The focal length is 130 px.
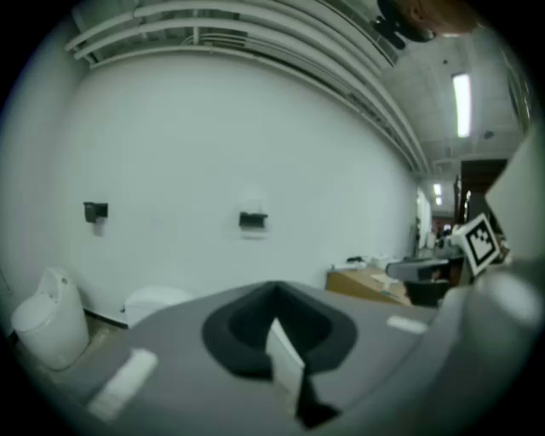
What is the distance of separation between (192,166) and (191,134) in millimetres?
223

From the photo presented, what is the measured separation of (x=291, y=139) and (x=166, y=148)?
878 millimetres

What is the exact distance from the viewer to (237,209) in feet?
2.620

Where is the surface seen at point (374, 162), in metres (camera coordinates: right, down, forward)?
(1.320, -0.731, 1.355)

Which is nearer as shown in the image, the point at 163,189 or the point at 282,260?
the point at 163,189

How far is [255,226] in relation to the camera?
2.747 ft

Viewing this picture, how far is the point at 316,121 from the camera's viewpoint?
983mm

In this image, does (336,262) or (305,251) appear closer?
(305,251)

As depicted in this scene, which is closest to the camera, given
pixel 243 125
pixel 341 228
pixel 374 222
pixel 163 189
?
pixel 163 189

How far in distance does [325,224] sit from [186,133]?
1251 millimetres

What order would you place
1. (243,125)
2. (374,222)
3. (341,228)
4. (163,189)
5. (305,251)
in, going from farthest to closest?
1. (374,222)
2. (341,228)
3. (305,251)
4. (243,125)
5. (163,189)

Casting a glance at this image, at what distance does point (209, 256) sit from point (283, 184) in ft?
2.292

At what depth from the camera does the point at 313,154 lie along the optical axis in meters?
0.988

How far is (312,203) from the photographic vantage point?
100.8 centimetres

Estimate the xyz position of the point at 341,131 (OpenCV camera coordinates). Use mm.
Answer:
(703, -902, 1102)

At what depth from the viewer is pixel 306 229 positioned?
1006 mm

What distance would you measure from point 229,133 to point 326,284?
1.501m

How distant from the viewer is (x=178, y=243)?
675 millimetres

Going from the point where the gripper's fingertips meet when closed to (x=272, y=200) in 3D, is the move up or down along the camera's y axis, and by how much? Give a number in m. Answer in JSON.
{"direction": "up", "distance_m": 0.173}

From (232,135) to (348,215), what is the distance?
1.237m

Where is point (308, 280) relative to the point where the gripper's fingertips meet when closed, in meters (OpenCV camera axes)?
(0.304, 0.508, 0.947)

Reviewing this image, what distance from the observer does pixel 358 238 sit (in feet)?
4.226

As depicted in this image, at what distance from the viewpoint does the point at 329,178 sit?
1065 millimetres

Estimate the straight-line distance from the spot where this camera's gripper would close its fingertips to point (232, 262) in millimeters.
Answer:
793

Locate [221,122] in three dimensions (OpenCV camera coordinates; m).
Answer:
(-0.347, -0.643, 0.711)

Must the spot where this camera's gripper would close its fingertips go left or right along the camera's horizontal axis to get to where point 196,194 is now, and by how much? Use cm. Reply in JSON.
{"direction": "left", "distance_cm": 47.4}
